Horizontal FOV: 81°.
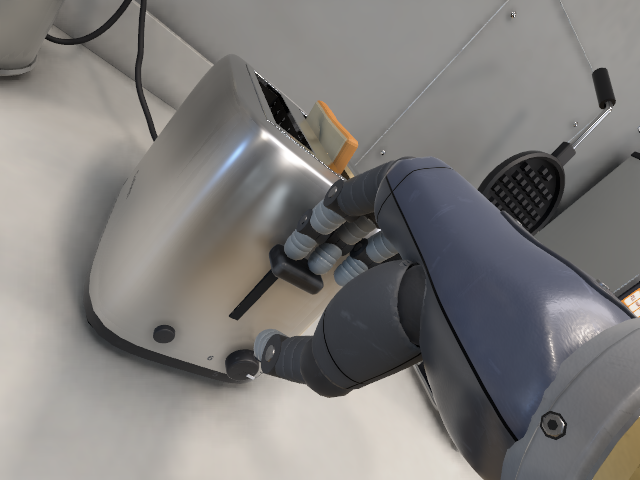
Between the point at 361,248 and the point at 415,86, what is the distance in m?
0.661

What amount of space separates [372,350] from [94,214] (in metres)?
0.312

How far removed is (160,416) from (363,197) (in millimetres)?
192

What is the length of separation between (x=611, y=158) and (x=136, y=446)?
48.38 inches

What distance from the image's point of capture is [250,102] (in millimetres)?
221

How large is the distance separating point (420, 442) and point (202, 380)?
0.933ft

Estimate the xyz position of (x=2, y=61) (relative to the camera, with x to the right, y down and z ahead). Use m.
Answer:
(-0.300, -0.168, 0.356)

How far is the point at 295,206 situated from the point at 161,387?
154 millimetres

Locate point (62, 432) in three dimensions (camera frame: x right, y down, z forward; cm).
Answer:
(-13.2, 9.9, 19.3)

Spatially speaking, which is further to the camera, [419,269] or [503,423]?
[419,269]

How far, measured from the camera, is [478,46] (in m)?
0.748

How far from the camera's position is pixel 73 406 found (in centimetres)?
20.6

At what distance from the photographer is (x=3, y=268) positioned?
23.5 centimetres

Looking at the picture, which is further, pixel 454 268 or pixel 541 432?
pixel 454 268

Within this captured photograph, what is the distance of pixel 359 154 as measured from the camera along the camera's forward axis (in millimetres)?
824

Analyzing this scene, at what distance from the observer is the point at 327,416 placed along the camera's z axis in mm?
350

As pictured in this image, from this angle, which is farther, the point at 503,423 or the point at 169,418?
the point at 169,418

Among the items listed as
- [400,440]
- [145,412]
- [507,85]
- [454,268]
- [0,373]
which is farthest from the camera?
[507,85]

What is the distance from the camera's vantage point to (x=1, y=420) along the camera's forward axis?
179mm

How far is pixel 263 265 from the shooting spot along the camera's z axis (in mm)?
230

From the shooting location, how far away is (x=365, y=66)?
2.360 ft

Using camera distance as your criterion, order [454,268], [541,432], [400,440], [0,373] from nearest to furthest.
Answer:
1. [541,432]
2. [454,268]
3. [0,373]
4. [400,440]

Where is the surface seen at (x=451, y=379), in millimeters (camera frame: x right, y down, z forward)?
(27, 29, 78)
